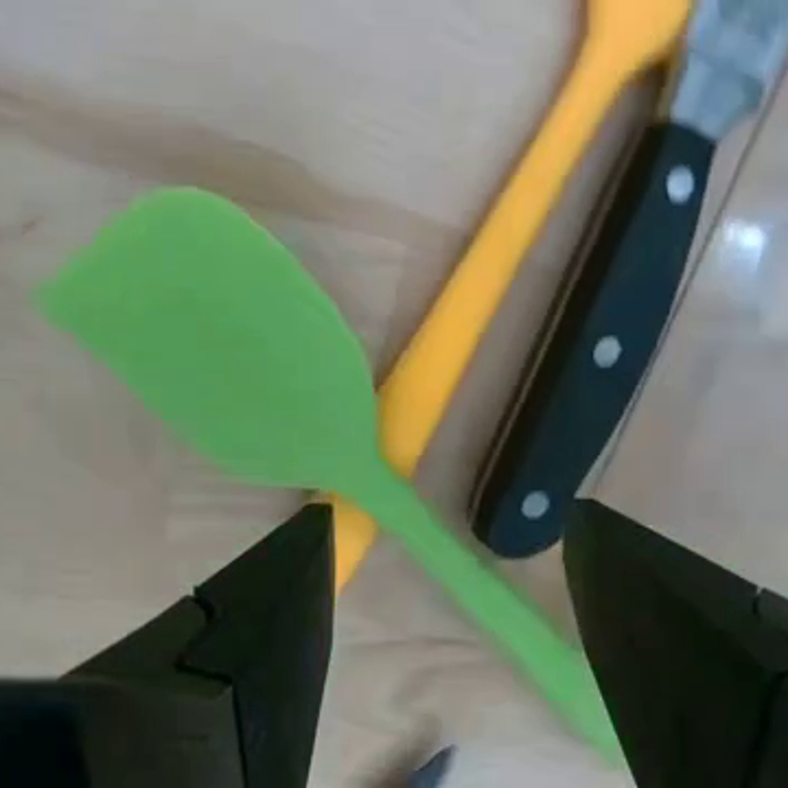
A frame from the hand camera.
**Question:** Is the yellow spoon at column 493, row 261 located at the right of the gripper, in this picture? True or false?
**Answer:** True.

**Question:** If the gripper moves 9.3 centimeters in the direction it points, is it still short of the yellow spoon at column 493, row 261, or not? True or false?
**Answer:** False.

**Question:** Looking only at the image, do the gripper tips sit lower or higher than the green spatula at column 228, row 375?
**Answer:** The gripper tips are lower in the image.

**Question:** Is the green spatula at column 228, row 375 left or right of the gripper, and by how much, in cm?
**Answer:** 3.7 centimeters left, approximately.

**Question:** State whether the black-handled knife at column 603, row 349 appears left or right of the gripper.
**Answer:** Right!

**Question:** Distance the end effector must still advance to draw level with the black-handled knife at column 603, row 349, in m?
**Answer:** Around 0.044 meters forward.

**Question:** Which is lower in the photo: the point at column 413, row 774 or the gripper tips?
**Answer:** The point at column 413, row 774 is lower in the photo.

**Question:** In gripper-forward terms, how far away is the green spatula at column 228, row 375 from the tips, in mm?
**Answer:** Around 25 millimeters to go.

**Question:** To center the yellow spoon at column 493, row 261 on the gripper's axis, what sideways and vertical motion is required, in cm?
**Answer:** It's 1.3 centimeters right and 3.3 centimeters up.

